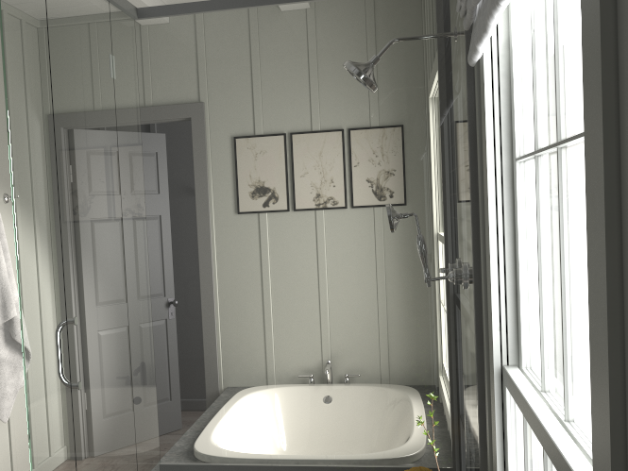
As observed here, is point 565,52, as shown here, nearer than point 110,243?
Yes

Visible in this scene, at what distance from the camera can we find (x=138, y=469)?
7.04 feet

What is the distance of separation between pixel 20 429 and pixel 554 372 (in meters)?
3.86

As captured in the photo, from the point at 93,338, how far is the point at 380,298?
75 centimetres

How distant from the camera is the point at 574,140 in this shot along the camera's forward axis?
117 centimetres

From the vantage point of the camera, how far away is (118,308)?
2.14 m

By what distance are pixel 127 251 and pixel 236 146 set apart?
1.29ft

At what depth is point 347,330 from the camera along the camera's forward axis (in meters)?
2.08

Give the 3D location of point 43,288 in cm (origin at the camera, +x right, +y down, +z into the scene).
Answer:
(-72, 14, 215)

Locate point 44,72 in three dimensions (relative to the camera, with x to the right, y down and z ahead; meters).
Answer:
(-0.70, -0.43, 2.13)

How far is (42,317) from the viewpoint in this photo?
7.08 feet

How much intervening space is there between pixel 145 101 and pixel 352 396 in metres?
0.91

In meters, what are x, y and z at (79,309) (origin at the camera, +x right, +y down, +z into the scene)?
(-0.62, 0.19, 2.15)

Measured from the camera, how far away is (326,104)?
2067 mm

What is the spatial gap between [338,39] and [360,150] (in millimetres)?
274

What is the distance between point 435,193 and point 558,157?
0.75 m

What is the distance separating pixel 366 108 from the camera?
6.75ft

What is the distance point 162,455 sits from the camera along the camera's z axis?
214 cm

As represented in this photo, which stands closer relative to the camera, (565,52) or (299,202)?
(565,52)

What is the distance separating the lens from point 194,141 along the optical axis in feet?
6.90
